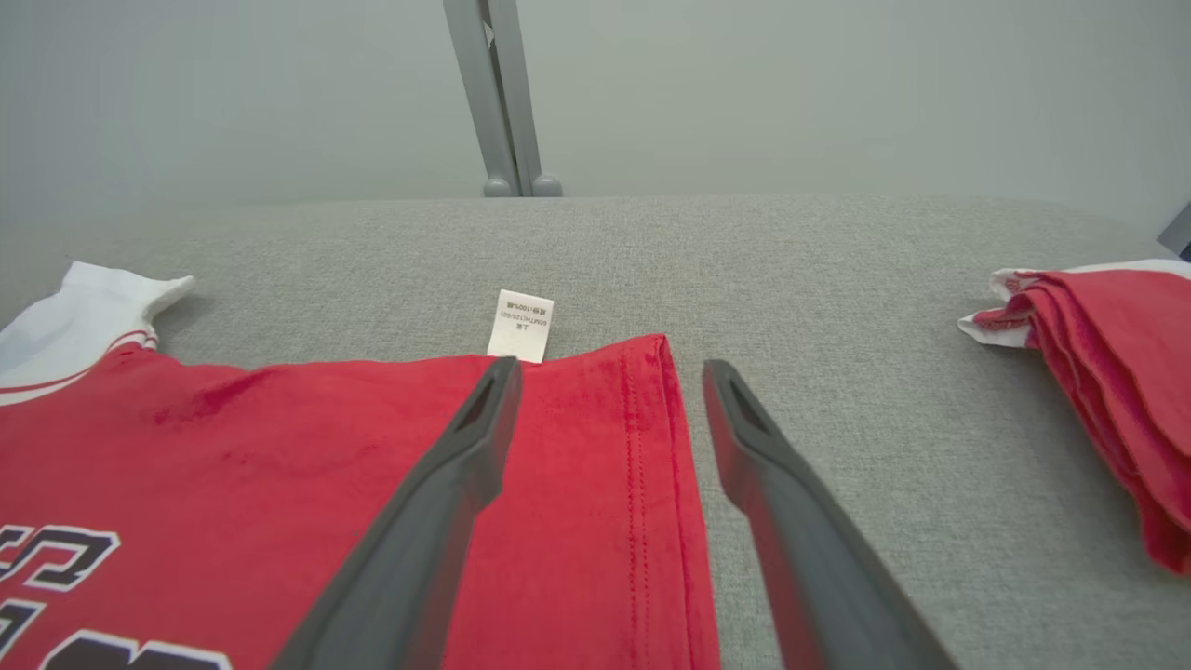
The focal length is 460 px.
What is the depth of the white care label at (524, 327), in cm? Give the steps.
True size ≈ 2.6 cm
Opposite edges: (494, 321), (548, 333)
Size in pixels = √((548 - 494)² + (333 - 321)²) = 55 px
Distance = focal length × true size / size in pixels = 460 × 2.6 / 55 = 21.7 cm
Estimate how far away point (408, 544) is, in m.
0.06
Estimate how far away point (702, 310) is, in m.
0.24
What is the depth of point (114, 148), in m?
0.62
